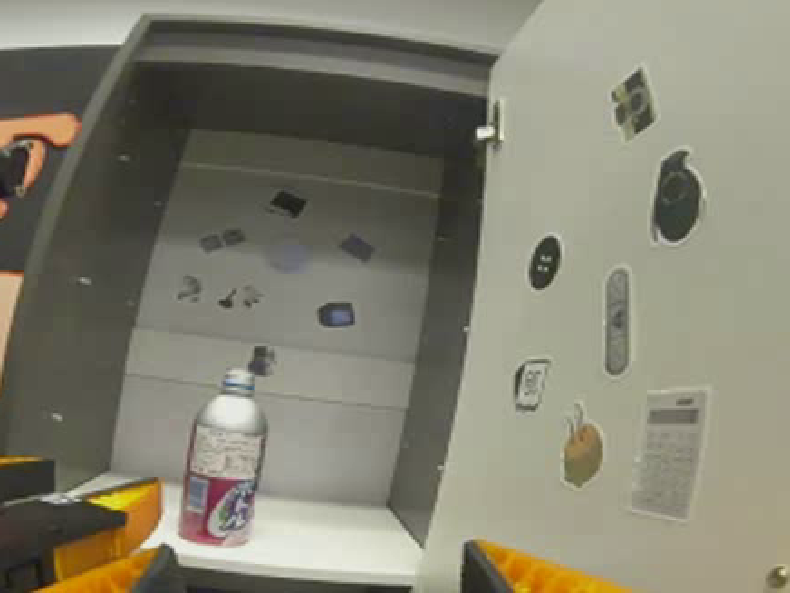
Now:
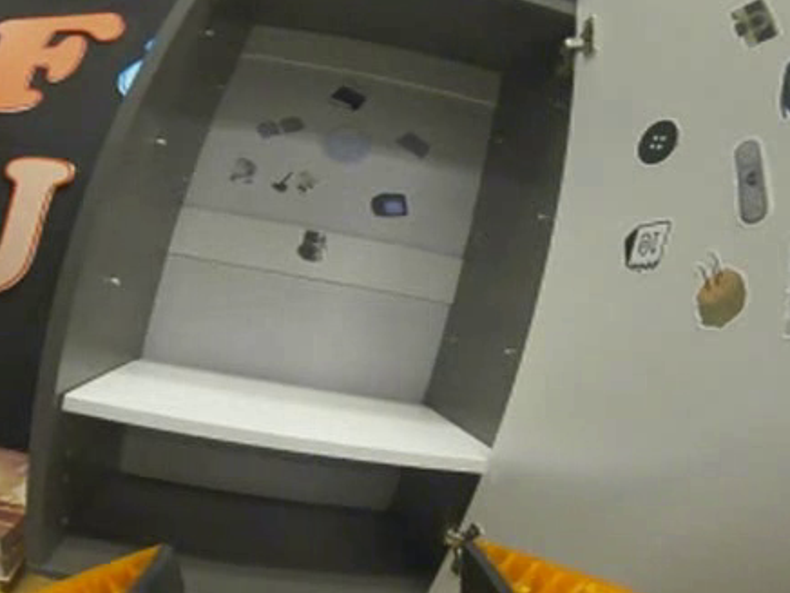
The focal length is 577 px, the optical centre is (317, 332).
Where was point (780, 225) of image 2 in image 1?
[637, 381]
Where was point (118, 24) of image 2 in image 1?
[72, 126]
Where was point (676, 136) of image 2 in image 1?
[559, 258]
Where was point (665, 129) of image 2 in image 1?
[551, 248]
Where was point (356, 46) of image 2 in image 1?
[290, 148]
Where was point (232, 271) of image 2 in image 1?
[187, 389]
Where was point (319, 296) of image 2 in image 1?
[273, 410]
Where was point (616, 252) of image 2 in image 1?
[508, 388]
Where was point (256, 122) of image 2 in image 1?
[198, 236]
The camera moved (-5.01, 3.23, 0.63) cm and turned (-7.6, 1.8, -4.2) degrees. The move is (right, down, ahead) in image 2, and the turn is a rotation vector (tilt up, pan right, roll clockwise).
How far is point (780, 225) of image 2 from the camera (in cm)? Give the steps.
Match in image 1: (637, 381)
Lens distortion: too large to triangulate
Depth ≈ 11.0 cm
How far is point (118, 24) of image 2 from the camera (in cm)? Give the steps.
Match in image 1: (72, 126)
Lens distortion: too large to triangulate
Depth ≈ 54.9 cm
